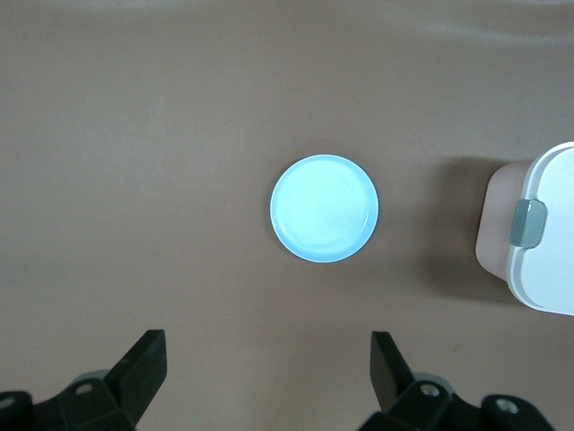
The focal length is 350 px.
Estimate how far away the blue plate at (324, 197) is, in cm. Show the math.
Physical size ≈ 18.7 cm
Edge pixels: (286, 246), (362, 170)
Apparent size = √((362 − 286)² + (246 − 170)²) = 107 px
Distance = focal length × physical size ÷ apparent size = 350 × 18.7 ÷ 107 = 61.2 cm
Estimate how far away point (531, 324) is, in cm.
64.9
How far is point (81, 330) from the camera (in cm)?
63.2
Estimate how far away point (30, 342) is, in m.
0.63
